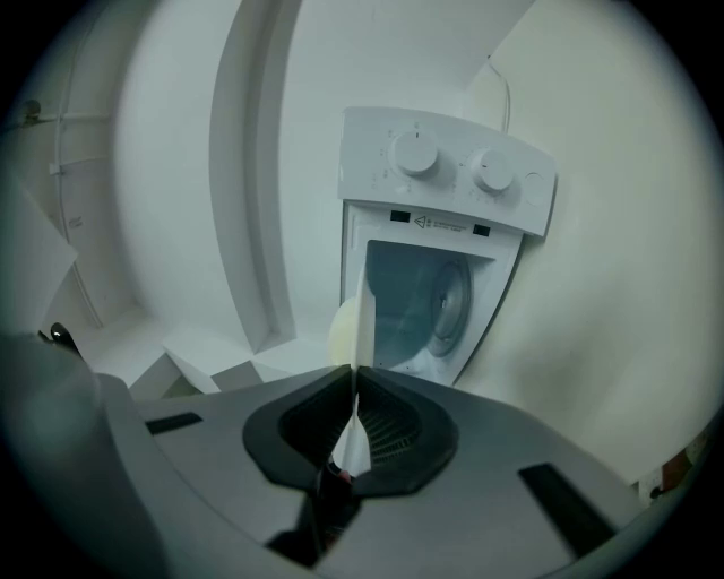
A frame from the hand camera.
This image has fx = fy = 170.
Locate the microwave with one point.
[447, 226]
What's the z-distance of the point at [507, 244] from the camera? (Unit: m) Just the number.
0.182
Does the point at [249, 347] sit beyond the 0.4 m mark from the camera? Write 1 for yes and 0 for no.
1
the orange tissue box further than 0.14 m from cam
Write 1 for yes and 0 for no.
Not in the image.
